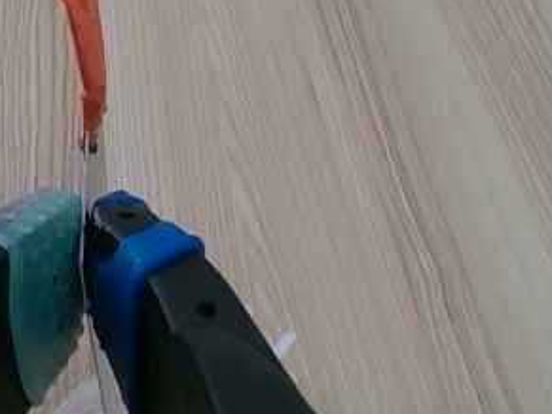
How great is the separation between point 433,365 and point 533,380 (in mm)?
51

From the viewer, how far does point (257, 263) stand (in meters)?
0.419

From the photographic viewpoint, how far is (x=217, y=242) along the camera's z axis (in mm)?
423

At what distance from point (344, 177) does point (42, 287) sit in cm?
36.0

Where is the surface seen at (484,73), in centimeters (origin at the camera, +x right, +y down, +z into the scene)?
(13.7, -8.9, 52.2)

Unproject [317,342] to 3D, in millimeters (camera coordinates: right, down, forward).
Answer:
(21, 71, 398)

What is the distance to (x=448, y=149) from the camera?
48.2 cm

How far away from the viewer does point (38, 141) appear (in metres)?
0.445

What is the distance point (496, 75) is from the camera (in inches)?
20.55

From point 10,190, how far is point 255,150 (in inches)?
5.92

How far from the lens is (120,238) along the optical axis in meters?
0.105

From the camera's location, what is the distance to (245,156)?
0.458 m

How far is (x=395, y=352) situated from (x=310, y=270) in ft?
0.204

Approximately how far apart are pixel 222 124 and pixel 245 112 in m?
0.018

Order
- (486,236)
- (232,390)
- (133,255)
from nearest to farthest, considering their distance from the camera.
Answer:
1. (232,390)
2. (133,255)
3. (486,236)

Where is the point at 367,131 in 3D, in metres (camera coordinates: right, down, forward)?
(0.055, -0.047, 0.481)

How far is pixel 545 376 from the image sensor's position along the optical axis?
0.405m

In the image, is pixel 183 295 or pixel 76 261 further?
pixel 76 261

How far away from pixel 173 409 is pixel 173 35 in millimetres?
446

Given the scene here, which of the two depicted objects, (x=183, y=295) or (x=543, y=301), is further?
(x=543, y=301)

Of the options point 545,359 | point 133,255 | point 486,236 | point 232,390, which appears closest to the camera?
point 232,390

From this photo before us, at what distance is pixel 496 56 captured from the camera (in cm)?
53.1

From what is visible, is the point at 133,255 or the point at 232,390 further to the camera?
the point at 133,255
